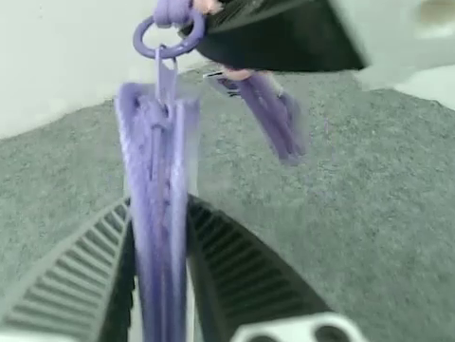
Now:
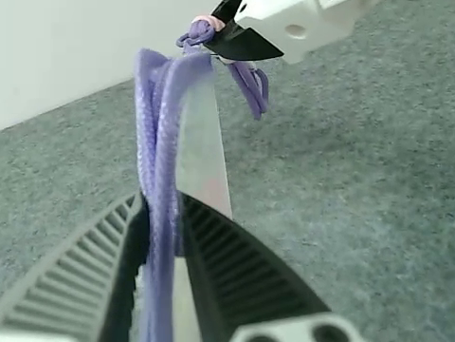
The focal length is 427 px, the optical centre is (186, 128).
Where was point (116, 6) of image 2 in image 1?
out of view
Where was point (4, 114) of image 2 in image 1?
out of view
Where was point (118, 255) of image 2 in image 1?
on the gripper
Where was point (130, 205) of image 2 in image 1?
on the gripper
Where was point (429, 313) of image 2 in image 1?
out of view
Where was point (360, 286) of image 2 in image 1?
out of view
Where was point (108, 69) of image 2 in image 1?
out of view
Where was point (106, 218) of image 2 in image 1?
on the gripper
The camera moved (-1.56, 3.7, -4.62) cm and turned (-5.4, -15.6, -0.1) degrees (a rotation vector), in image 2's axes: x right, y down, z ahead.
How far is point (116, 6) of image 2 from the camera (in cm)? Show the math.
Same point in image 1: out of view, so can't triangulate
Depth: about 52.4 cm
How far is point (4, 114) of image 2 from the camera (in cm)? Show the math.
Same point in image 1: out of view, so can't triangulate
Depth: about 51.0 cm
